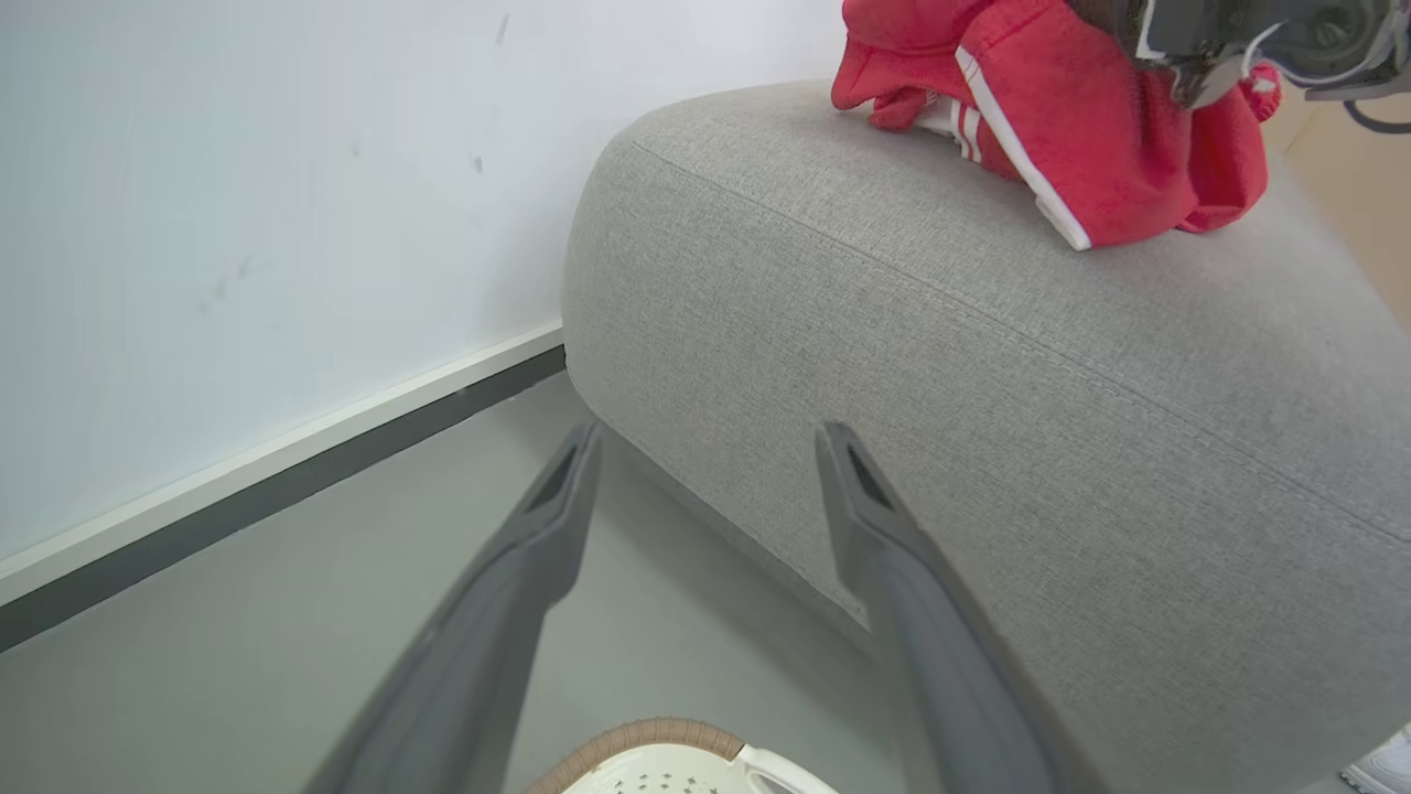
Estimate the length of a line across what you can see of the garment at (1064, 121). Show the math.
Actual span ~ 24.5 cm
Endpoints: (849, 31), (1254, 202)
Apparent span = sqrt((1254 - 849)**2 + (202 - 31)**2) = 440 px
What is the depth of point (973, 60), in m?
0.274
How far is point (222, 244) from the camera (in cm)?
32.5
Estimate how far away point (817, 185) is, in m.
0.303
